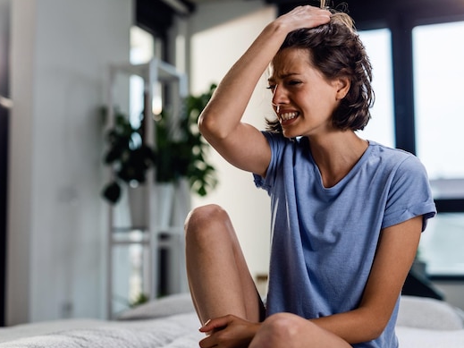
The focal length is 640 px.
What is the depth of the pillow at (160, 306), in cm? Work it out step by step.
Opposite edges: (116, 317), (193, 305)
True span ~ 30.8 cm
Apparent span = sqrt((193 - 116)**2 + (317 - 305)**2) = 78 px
Distance from the camera = focal length * true span / apparent span = 640 * 30.8 / 78 = 252.7 cm
